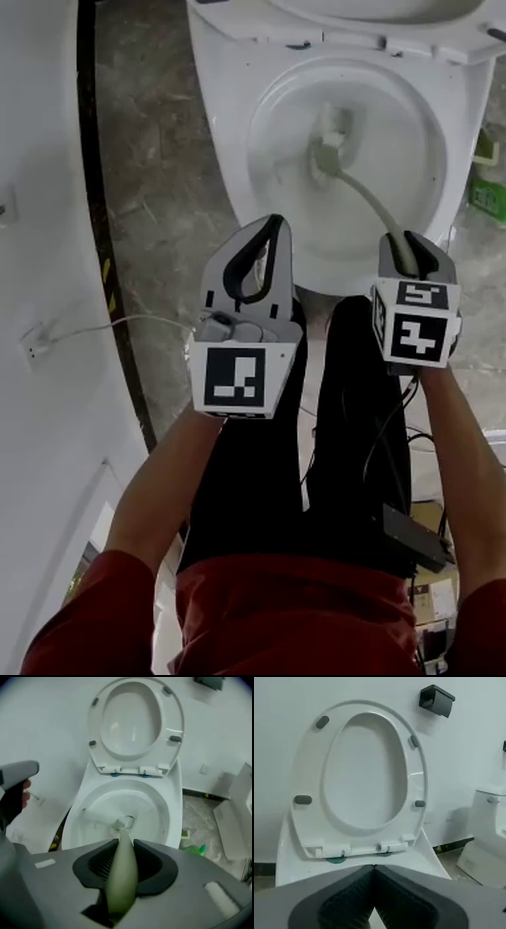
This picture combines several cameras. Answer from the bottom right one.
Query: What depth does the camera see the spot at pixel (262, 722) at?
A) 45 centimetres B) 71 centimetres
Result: A
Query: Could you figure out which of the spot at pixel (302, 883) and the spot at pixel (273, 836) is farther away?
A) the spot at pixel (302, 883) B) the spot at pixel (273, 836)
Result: B
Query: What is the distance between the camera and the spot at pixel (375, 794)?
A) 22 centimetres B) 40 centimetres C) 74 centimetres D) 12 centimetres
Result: B
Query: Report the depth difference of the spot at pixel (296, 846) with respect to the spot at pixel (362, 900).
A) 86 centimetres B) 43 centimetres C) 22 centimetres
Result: C
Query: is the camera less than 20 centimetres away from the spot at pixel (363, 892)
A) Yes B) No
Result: A
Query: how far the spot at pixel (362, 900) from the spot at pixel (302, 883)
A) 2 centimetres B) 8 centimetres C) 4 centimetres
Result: C
